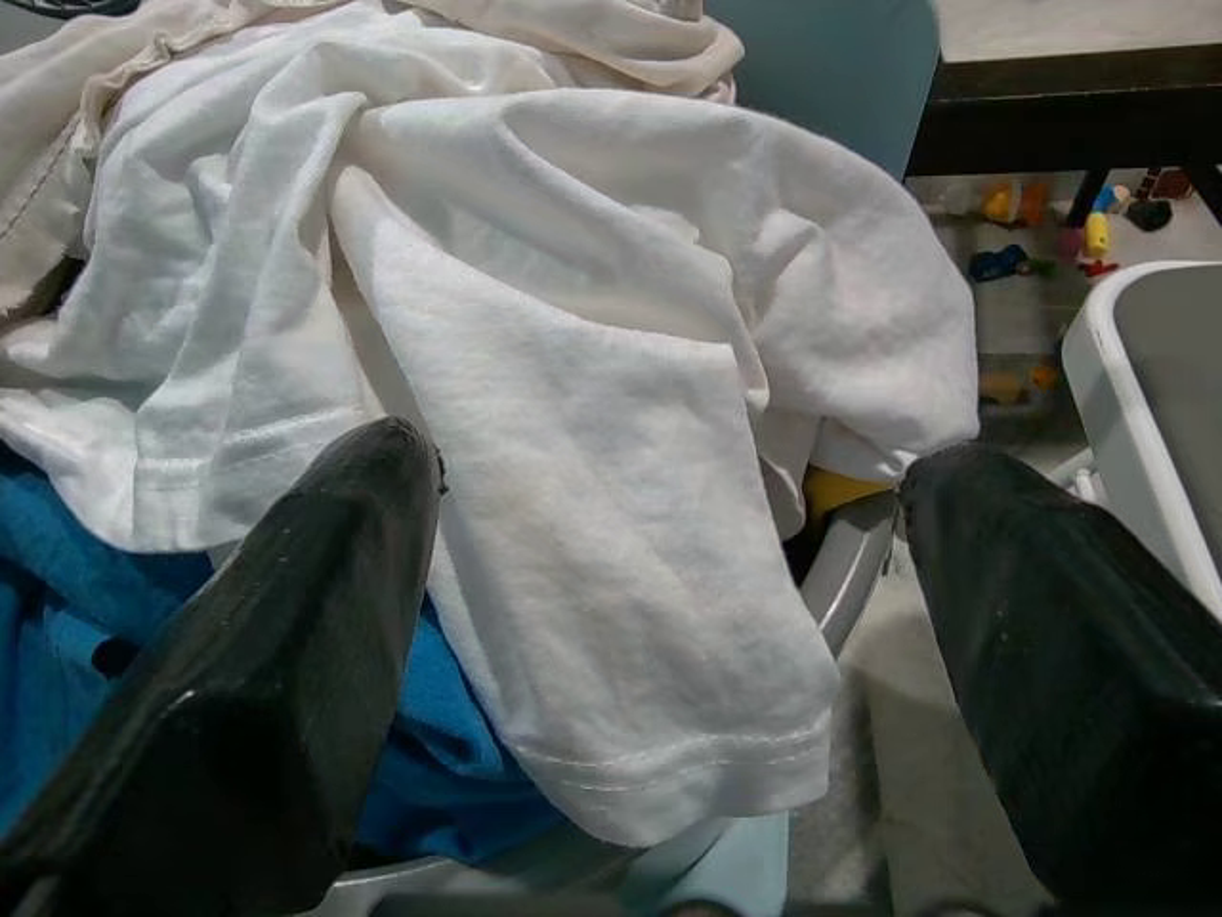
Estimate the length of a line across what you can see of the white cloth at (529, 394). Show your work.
Actual size ≈ 15.0 cm
Opposite edges: (98, 176), (772, 518)
Size in the image = sqrt((772 - 98)^2 + (518 - 176)^2) = 756 px
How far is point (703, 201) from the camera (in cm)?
14.6
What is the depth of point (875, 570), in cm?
18.0
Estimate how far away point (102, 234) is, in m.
0.15
